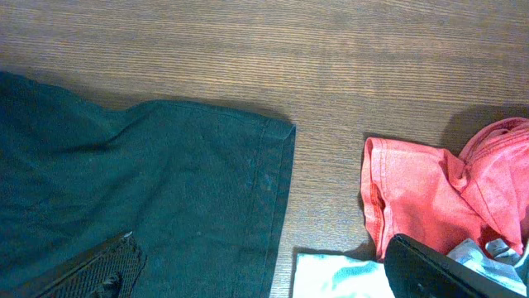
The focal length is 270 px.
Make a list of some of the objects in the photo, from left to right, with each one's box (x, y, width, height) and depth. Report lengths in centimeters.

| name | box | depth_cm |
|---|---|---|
| dark green cloth | [0, 73, 295, 224] | 24.9 |
| light blue cloth | [293, 253, 101, 45] | 24.7 |
| red cloth | [361, 118, 168, 142] | 25.8 |

